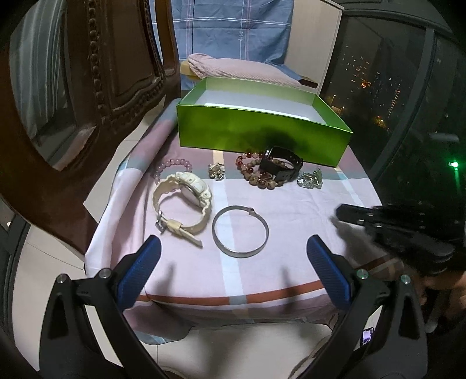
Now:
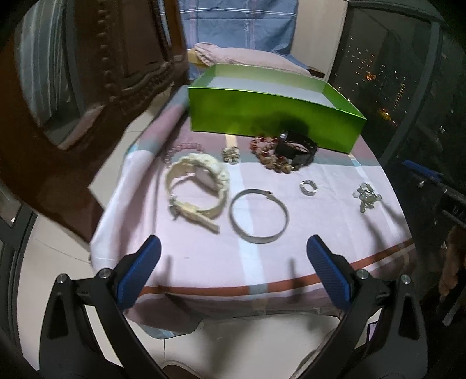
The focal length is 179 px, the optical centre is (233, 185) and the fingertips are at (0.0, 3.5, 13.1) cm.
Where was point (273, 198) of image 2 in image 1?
[255, 215]
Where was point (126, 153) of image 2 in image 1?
[117, 170]
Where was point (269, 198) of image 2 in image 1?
[251, 214]
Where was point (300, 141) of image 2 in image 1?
[286, 156]
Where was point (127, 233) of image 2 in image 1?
[118, 245]
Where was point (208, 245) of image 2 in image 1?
[192, 259]
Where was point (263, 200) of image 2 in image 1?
[245, 216]
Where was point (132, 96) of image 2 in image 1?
[123, 115]
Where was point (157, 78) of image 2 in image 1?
[148, 94]
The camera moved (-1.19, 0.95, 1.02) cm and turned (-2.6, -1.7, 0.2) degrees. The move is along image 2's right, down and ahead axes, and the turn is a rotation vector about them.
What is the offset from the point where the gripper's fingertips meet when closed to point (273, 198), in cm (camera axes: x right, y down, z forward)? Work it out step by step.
Same point in image 1: (255, 215)
Lens distortion: small
Corrected for the turn = (255, 215) rotated by (2.6, 1.7, -0.2) degrees = (260, 207)
Shift in x = 260 - 273 = -13 px
Pixels from centre = 260 - 233 = 27 px
Depth = (focal length × move right - pixels from centre × move ahead) / shift = (179 × (-1.19) - 27 × 1.02) / (-13) = (-213.01 - 27.54) / (-13) = -240.55 / (-13) = 18.5 cm
Right of the camera ≈ 4.3 cm
Down from the camera ≈ 1.5 cm
From the fingertips = (right, down, depth) - fingertips = (4.3, 1.5, 18.5) - (0.0, 3.5, 13.1) = (4.3, -2.0, 5.4) cm
Would closing now pinch that exact spot? no
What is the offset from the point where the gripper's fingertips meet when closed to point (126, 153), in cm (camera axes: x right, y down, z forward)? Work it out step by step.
Same point in image 1: (117, 170)
Lens distortion: too large to triangulate
Depth by eye ≈ 15.7 cm
Right of the camera ≈ -10.9 cm
Down from the camera ≈ -3.2 cm
From the fingertips = (right, down, depth) - fingertips = (-10.9, -3.2, 15.7) - (0.0, 3.5, 13.1) = (-10.9, -6.7, 2.6) cm
Would closing now pinch that exact spot? no
